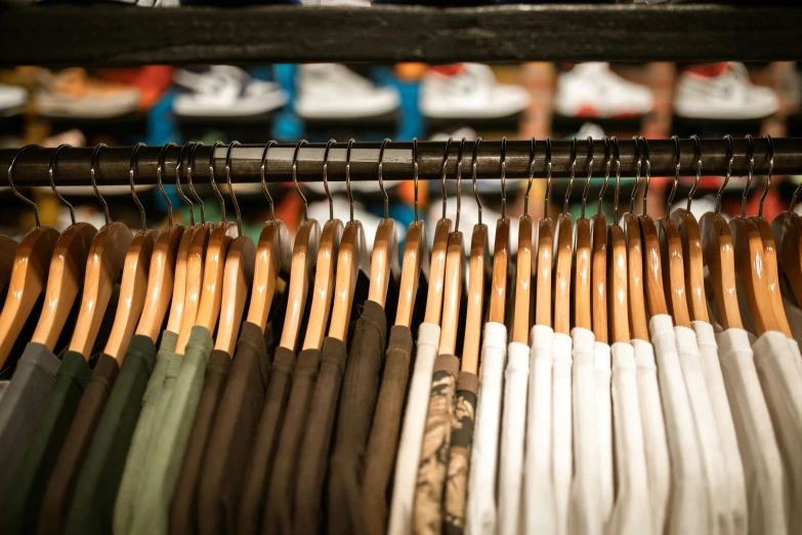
the depth at the wooden hanger at <299, 266> (cm)? -> 60.5 cm
Estimate the camera's range to the white shirt at <723, 426>. In cm, please. -> 50.8 cm
Check whether the distance from the camera to the surface at <516, 441> is below 100 cm. -> yes
Estimate how far from the lens the hanging shirt at <705, 430> is. In cm, please. -> 50.1 cm
Checking: how far is the white shirt at <723, 426> from the hanging shirt at <705, 430> (cm)? -> 1.8 cm
